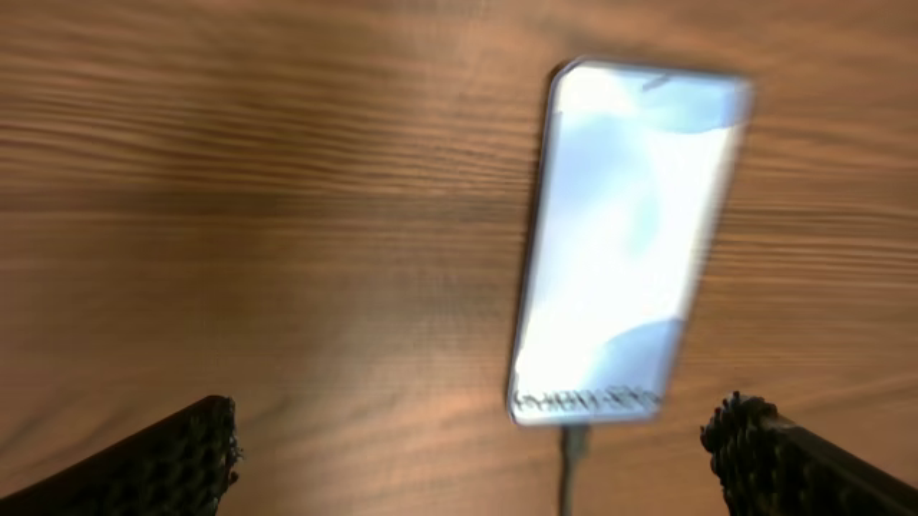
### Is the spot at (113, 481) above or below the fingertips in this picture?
Below.

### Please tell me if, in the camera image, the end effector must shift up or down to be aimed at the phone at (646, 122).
Up.

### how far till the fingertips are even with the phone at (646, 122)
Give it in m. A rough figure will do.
0.11 m.

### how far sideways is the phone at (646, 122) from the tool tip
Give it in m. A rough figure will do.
0.07 m right.

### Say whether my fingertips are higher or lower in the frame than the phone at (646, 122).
Lower.

